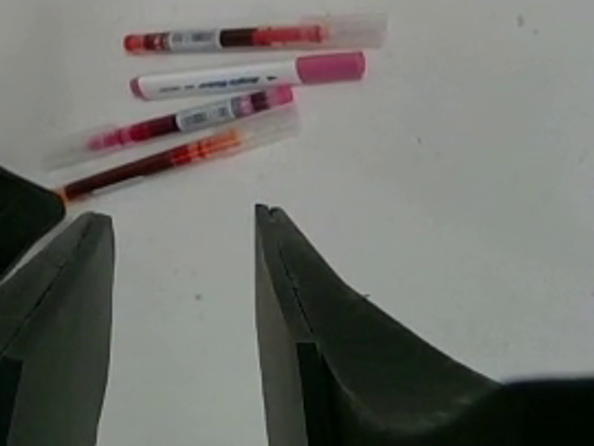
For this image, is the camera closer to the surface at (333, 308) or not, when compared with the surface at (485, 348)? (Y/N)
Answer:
Y
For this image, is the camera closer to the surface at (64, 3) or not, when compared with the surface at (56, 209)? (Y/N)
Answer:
N
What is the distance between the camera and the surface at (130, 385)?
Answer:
40.7 cm
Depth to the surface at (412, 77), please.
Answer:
38.9 cm
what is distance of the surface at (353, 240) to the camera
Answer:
38.3 cm
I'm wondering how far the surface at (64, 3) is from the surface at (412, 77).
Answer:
21.0 cm
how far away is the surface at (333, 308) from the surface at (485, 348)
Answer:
26.6 cm
